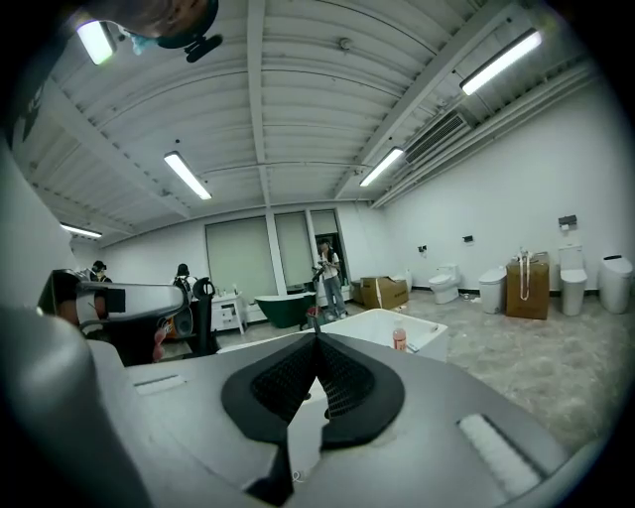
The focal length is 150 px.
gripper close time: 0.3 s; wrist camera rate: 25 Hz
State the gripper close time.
0.3 s

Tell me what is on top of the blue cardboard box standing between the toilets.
The box is brown, not blue; a white looped item hangs over it.

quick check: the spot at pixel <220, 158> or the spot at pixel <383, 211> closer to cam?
The spot at pixel <220, 158>

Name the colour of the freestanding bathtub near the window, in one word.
Green

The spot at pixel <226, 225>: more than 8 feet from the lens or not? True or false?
True

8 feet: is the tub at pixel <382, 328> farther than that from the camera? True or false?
False

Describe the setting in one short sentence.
It is a white-walled indoor room with several toilets and bathtubs.

